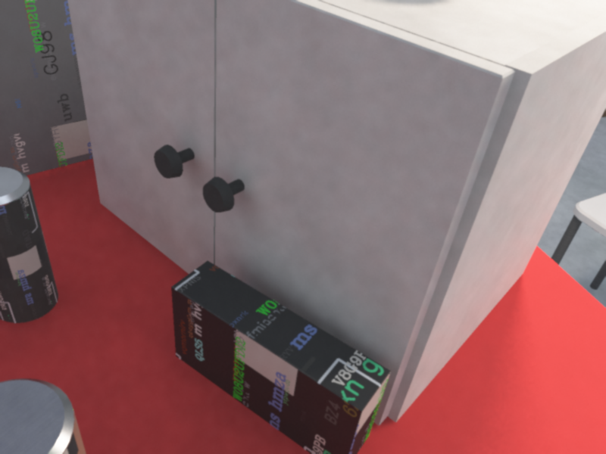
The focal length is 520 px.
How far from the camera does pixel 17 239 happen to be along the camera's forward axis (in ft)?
1.344

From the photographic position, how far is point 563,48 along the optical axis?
0.927 ft

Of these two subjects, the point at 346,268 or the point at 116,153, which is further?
the point at 116,153

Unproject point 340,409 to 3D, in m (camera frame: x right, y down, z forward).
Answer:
(0.025, 0.121, 0.347)

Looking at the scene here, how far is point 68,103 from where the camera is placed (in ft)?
2.034

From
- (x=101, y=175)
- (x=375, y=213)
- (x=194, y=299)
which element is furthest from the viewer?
(x=101, y=175)

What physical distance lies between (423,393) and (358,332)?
0.111 m

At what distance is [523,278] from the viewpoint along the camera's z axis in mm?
584

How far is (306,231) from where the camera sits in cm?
37.9

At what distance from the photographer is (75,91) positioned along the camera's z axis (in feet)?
2.026

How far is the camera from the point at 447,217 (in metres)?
0.292

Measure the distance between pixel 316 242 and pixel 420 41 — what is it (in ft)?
0.527

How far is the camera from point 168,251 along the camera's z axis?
0.540 meters

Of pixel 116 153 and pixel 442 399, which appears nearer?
pixel 442 399

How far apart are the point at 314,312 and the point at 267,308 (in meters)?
0.041

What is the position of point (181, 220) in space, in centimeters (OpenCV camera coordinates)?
(-11.5, -0.6, 49.5)

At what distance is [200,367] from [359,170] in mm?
224

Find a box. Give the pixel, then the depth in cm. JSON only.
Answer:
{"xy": [276, 362], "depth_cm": 36.4}
